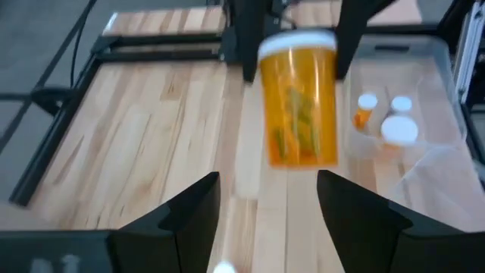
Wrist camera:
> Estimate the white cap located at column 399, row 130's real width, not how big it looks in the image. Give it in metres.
~0.046 m
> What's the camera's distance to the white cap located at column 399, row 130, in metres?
~0.330 m
